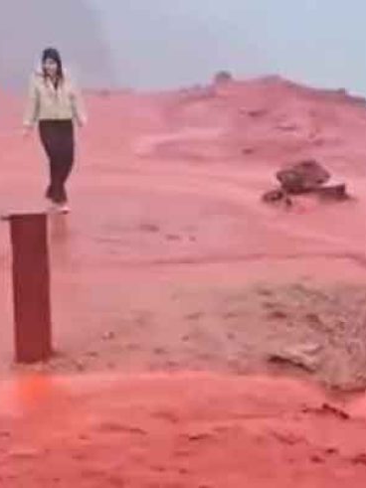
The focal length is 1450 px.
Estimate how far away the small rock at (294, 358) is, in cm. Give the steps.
Opposite edges: (268, 355), (319, 364)
Actual size ≈ 30.5 cm
Apparent size = √((319 - 268)² + (364 - 355)²) = 52 px
Distance from the camera = focal length · actual size / apparent size = 1450 · 30.5 / 52 = 850.5 cm
